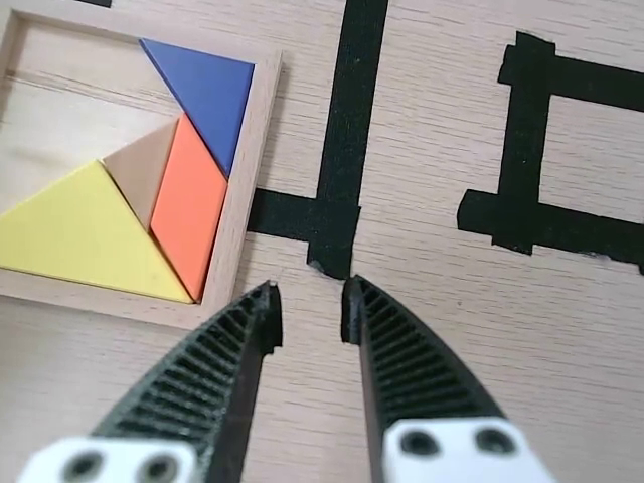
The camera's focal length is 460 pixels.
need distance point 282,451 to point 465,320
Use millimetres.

93

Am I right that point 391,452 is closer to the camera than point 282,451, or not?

yes

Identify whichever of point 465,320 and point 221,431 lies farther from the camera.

point 465,320

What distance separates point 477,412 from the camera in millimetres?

84

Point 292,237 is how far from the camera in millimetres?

194

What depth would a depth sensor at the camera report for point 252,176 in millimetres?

188

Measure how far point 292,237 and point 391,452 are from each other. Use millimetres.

126

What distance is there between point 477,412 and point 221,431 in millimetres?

47

